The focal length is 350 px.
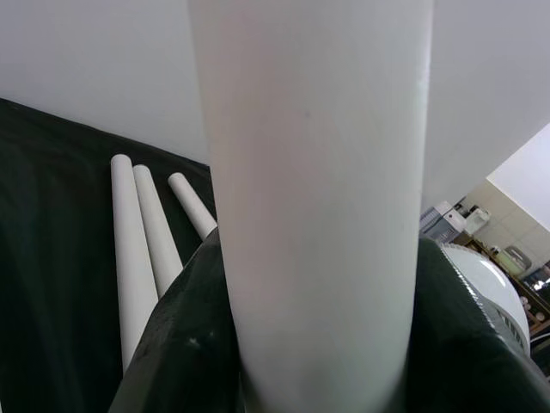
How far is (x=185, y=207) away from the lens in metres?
0.501

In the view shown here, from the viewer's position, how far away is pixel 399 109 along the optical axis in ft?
0.191

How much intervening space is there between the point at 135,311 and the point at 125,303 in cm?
1.5

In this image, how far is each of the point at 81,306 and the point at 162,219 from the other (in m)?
0.151

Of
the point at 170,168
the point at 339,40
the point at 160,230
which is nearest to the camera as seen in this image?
the point at 339,40

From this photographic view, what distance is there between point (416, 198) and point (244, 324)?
3.7cm

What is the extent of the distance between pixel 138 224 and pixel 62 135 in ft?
0.564

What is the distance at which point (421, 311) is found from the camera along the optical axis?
6.0cm

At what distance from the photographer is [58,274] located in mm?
298

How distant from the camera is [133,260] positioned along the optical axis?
0.342 m

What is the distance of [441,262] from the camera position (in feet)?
0.221

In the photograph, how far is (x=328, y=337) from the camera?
5.5cm

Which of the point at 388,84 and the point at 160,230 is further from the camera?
the point at 160,230

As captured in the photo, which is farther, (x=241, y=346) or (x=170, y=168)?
(x=170, y=168)

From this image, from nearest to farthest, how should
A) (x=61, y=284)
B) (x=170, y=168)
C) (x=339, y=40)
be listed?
(x=339, y=40) < (x=61, y=284) < (x=170, y=168)

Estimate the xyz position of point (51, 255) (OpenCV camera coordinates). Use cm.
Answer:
(-20.3, 4.4, 30.8)

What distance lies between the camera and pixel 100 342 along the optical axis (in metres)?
0.276

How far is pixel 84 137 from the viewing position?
1.551 feet

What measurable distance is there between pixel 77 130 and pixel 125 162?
8.1 cm

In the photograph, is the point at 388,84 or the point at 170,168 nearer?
the point at 388,84

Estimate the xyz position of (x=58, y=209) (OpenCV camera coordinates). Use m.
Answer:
(-0.225, 0.004, 0.354)

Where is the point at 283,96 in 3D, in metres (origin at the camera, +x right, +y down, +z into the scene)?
(0.000, -0.017, 0.055)
